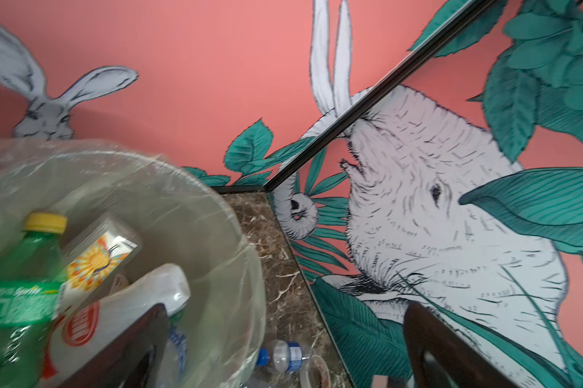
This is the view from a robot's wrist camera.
1. If a robot misplaced the white bottle near (x=123, y=315) onto the green bottle near (x=12, y=305)'s location, which direction in the image fixes it, right or left?
right
2. Seen from the camera, would moving rightward make the gripper's sideways miss of the white bottle near (x=123, y=315) worse?
yes
3. Which edge of the green bottle near (x=12, y=305), right or left as the camera sees it, should a person grab to hold it at the end nearest the gripper?
right
4. If the image were rotated by four quarter turns, would the sun-print label near (x=98, y=260) sit on the left or right?
left
